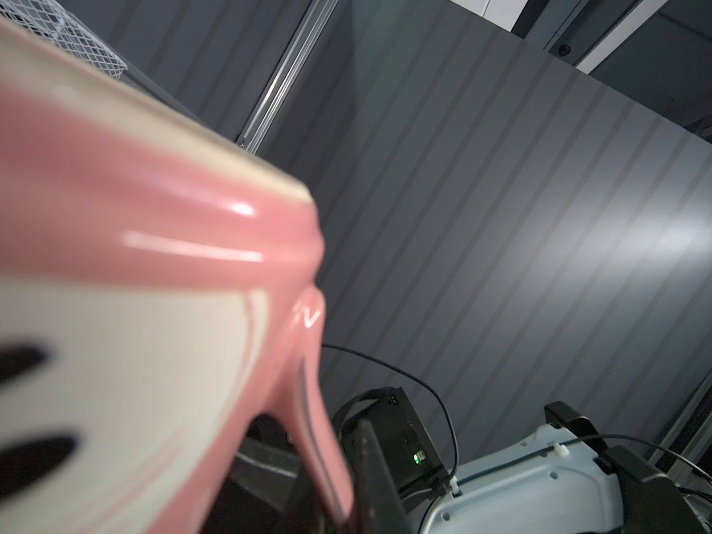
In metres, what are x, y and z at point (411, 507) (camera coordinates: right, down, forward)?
(0.040, 0.164, 0.221)

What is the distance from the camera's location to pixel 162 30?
0.405m

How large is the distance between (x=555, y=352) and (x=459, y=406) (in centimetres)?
21.1

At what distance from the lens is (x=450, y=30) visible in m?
0.611

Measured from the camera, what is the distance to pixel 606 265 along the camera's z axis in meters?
0.600

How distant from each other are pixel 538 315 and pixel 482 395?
0.186 meters

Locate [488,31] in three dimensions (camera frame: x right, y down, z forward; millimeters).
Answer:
(260, -434, 605)

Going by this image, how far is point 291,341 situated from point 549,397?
71.4 cm

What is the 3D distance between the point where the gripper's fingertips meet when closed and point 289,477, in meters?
0.039

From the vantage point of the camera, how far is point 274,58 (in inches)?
23.99

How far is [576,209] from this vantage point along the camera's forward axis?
60.2cm

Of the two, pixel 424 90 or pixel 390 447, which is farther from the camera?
pixel 424 90

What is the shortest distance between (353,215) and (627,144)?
532mm

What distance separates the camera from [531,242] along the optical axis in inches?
23.98

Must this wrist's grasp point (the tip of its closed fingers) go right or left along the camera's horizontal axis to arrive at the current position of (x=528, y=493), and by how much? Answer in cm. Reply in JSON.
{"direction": "right", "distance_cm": 13.5}

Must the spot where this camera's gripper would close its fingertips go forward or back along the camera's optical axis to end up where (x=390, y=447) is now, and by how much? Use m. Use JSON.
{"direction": "forward", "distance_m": 0.116}

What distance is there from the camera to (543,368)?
0.613 m

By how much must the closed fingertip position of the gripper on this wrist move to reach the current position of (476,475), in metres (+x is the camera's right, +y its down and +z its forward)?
(0.104, 0.109, 0.158)

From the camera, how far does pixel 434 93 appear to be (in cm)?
61.6

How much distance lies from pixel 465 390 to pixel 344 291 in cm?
31.0

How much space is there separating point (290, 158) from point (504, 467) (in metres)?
0.601

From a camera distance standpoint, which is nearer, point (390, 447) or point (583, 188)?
point (390, 447)

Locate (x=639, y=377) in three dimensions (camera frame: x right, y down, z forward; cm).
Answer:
(54.1, 19.8, 60.0)

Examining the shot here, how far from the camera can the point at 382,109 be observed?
62.5 cm

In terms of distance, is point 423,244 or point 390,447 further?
point 423,244
